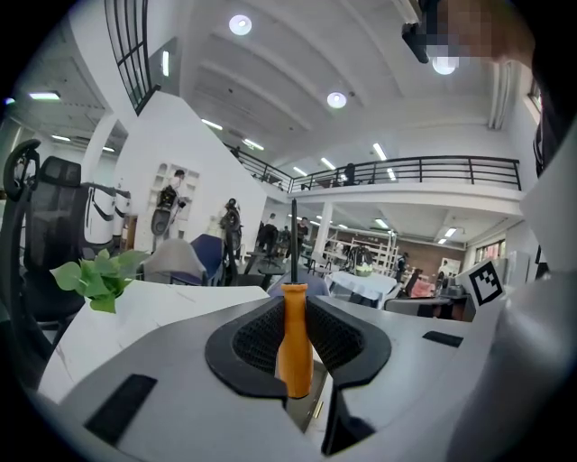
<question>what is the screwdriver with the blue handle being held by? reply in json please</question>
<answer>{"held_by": "black gripper jaws", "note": "the screwdriver's handle is orange, not blue"}</answer>
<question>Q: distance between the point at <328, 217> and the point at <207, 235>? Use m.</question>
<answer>3.18</answer>
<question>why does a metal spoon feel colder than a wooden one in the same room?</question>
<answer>metal conducts heat away from your hand faster than wood does.</answer>
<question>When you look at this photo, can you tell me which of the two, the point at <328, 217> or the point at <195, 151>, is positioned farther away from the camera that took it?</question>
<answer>point at <328, 217></answer>
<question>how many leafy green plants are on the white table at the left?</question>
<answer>just one</answer>
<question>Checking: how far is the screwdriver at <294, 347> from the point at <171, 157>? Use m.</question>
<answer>3.57</answer>
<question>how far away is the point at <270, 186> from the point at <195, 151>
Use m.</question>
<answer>2.91</answer>
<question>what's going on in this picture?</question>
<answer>a gripper is holding a tool up in a big, bright indoor space with tables, chairs and an upper level behind it.</answer>
